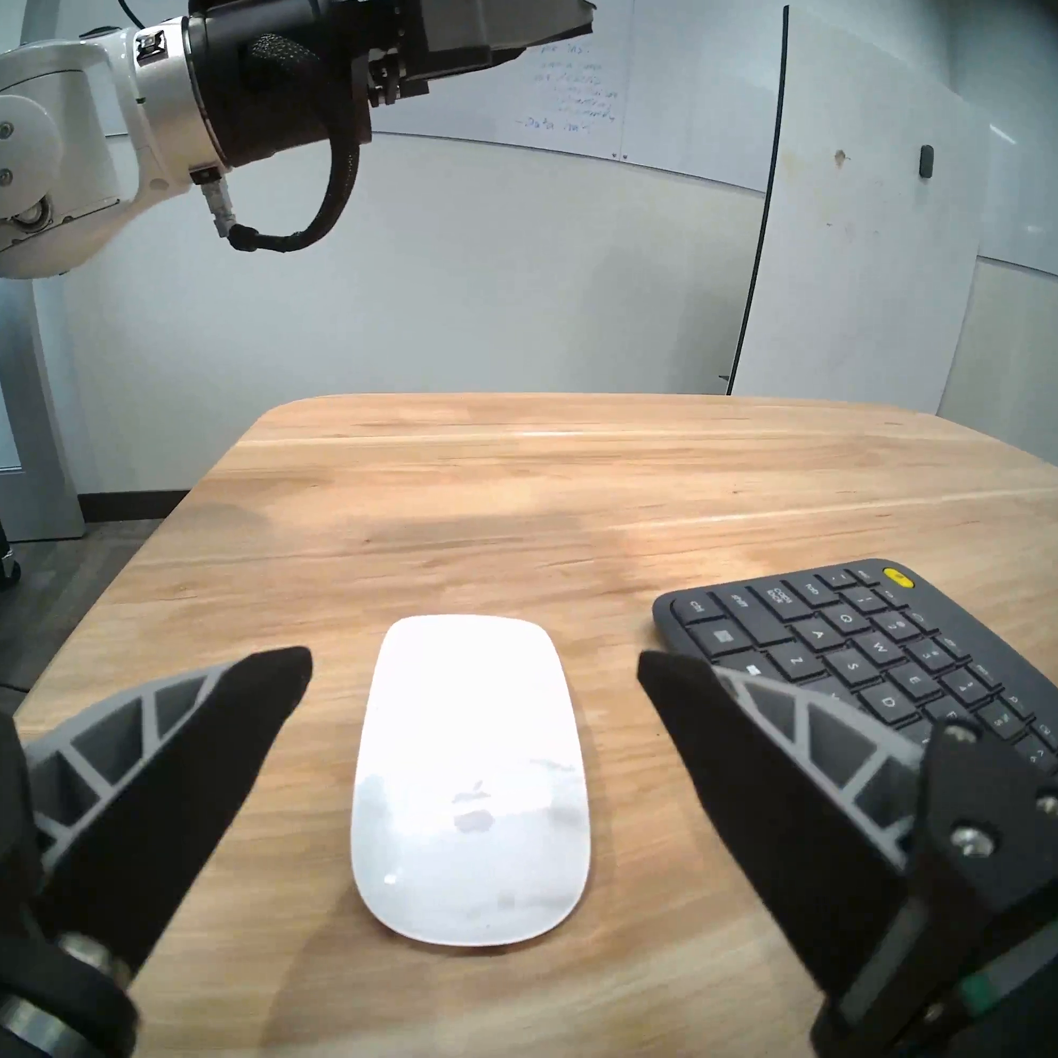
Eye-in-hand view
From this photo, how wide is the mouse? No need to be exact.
2in
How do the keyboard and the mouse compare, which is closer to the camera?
the mouse
